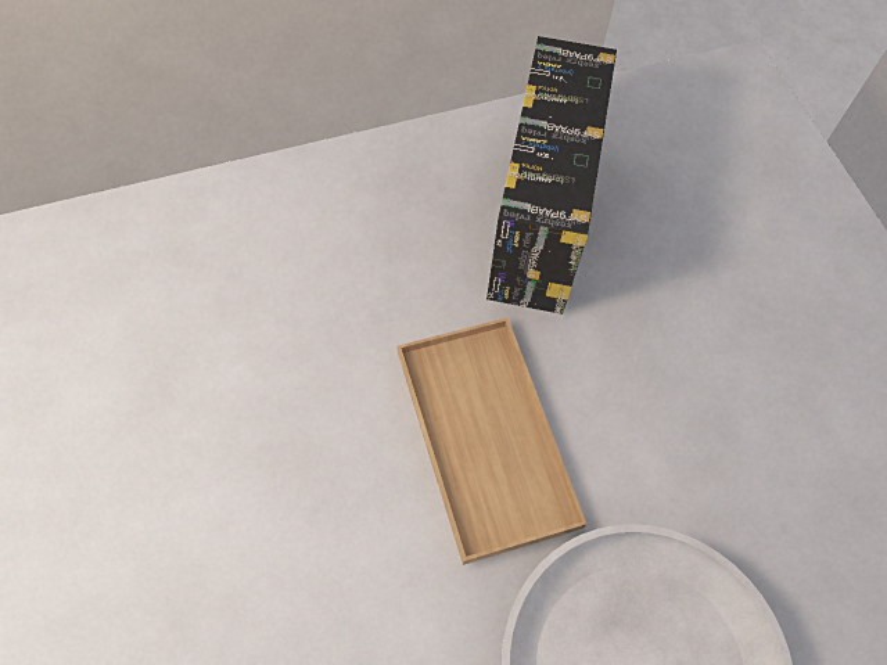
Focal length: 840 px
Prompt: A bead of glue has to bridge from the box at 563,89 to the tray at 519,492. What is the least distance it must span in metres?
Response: 0.016

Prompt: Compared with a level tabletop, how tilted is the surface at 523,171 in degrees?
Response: 0

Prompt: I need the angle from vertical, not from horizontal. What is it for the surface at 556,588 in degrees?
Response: 65

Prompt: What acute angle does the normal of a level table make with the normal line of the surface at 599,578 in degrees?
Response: 2

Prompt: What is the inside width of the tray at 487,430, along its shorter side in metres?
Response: 0.073

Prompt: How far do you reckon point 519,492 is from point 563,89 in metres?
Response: 0.260

